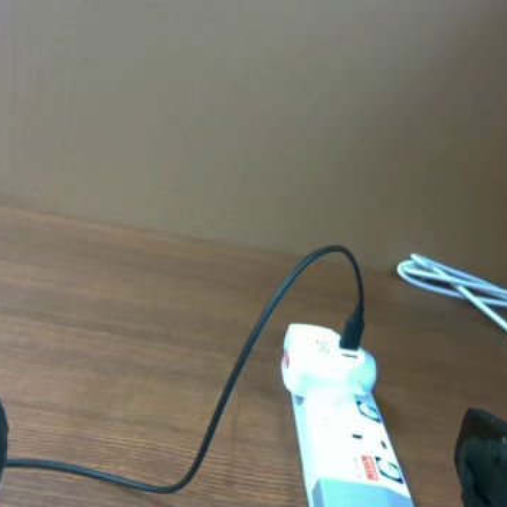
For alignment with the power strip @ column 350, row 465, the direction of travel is right.
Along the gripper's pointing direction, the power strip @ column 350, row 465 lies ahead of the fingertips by 5.7in.
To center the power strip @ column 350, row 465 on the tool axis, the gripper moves 2.9in right and 6.8in down.
